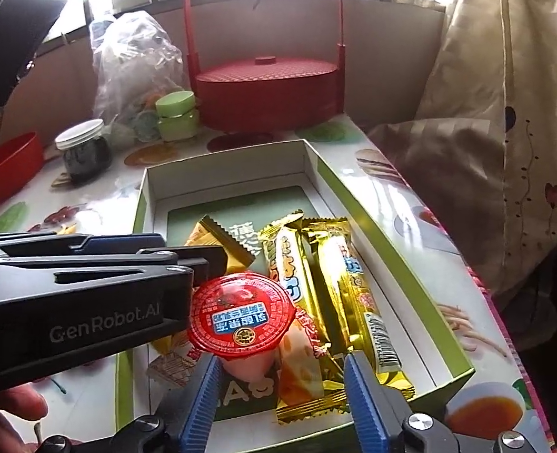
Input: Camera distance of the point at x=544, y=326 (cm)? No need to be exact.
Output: Somewhere near 49 centimetres.
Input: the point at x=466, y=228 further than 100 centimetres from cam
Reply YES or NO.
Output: NO
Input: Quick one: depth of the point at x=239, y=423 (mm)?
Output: Around 128 millimetres.
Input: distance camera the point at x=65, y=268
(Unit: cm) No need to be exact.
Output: About 7 centimetres.
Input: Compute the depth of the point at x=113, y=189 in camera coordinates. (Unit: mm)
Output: It's 325 millimetres away.
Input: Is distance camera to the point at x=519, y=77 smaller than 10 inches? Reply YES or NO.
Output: NO
